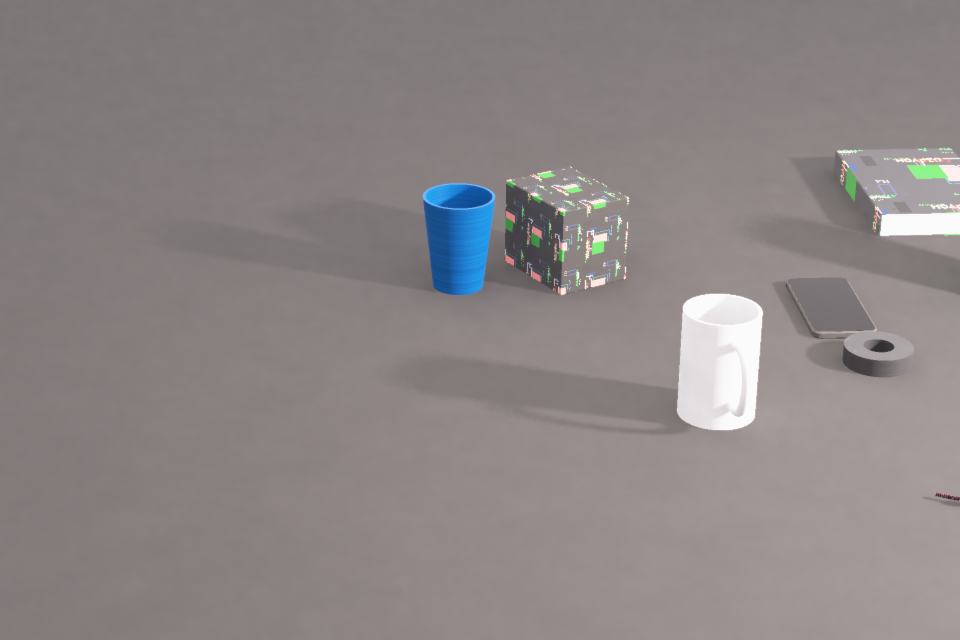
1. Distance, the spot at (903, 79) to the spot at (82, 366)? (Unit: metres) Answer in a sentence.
The distance of the spot at (903, 79) from the spot at (82, 366) is about 1.41m.
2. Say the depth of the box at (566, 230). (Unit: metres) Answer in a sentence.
The camera depth at the box at (566, 230) is 2.36m.
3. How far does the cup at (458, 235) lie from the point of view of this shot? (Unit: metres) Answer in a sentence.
Looking through the camera, the cup at (458, 235) is about 2.35m away.
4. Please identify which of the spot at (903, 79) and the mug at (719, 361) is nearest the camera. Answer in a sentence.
Weighing the spot at (903, 79) against the mug at (719, 361) for camera distance, the nearer is the mug at (719, 361).
